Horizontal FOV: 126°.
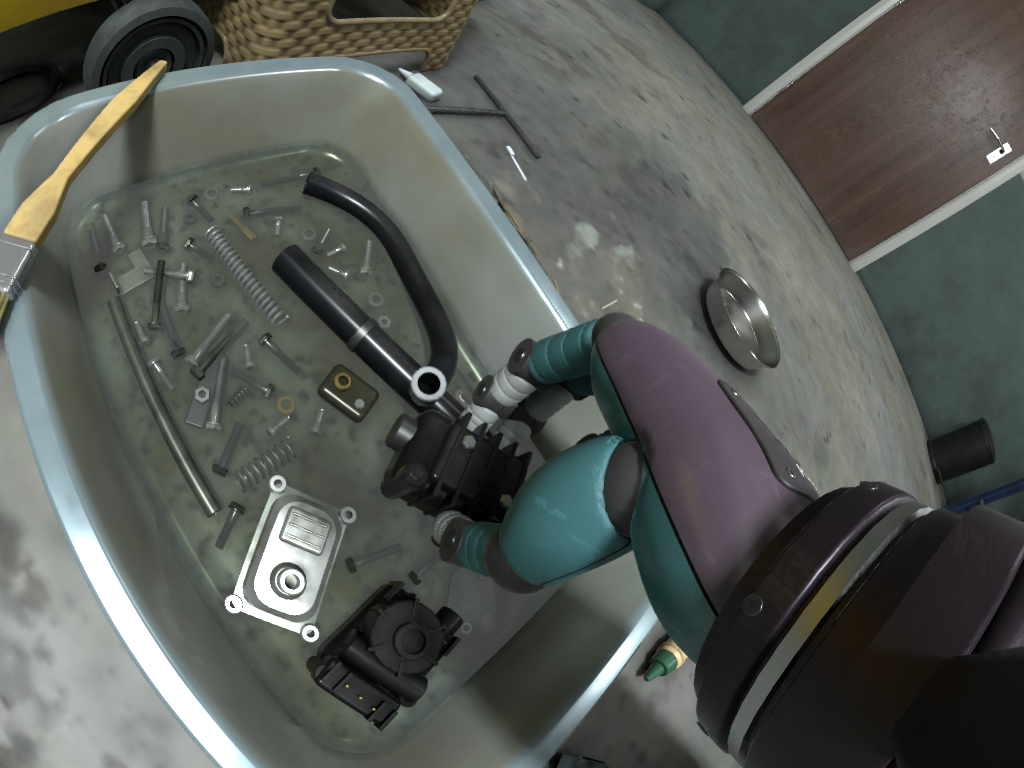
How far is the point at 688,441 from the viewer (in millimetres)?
87

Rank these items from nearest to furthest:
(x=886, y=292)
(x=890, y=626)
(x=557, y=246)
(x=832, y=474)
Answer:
(x=890, y=626)
(x=557, y=246)
(x=832, y=474)
(x=886, y=292)

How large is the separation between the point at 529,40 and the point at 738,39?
6.375 ft

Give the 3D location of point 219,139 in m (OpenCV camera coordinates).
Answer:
(-0.185, -0.155, 0.226)

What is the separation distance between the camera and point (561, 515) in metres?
0.10

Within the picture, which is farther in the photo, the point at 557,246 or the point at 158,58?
the point at 557,246

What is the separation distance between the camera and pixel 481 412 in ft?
0.64

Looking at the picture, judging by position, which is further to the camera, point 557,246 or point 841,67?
point 841,67

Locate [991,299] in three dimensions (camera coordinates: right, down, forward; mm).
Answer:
(2342, -413, 1375)

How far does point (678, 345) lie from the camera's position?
0.394 feet

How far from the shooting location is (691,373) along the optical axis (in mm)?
106

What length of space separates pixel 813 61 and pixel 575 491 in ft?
8.11

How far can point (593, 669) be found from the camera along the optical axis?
0.19m

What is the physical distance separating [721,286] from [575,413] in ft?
1.48

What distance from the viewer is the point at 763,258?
839mm

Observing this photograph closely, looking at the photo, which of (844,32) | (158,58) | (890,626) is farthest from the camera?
(844,32)

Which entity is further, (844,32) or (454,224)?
(844,32)

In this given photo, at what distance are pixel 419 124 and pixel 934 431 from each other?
9.409 feet

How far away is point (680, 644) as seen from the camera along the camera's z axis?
75mm

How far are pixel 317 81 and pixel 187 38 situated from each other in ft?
0.39

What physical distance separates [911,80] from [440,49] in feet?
7.35

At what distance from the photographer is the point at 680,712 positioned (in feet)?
1.02

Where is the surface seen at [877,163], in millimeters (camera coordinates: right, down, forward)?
(1682, -1015, 1503)
